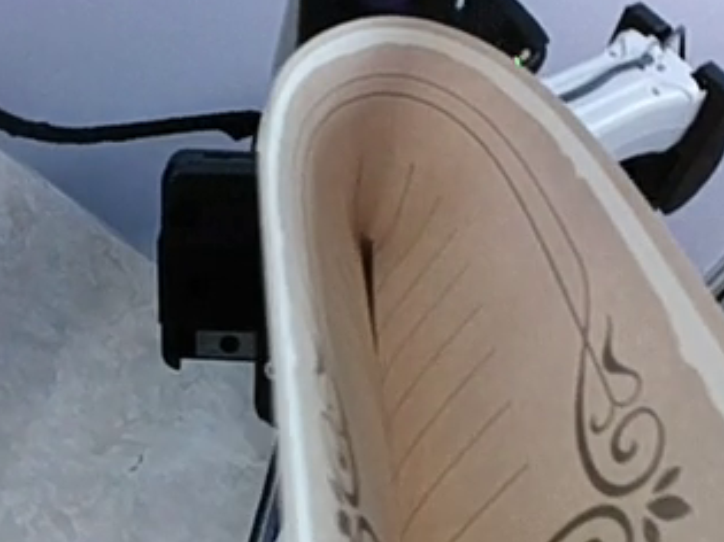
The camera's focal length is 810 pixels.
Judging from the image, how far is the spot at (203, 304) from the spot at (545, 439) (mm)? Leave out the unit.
135
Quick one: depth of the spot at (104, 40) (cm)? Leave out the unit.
73.4
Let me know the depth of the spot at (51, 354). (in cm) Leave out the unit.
55.8
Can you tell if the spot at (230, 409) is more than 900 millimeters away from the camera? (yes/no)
No.
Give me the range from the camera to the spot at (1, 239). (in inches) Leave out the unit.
24.2
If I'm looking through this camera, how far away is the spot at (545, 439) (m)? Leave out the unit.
0.095
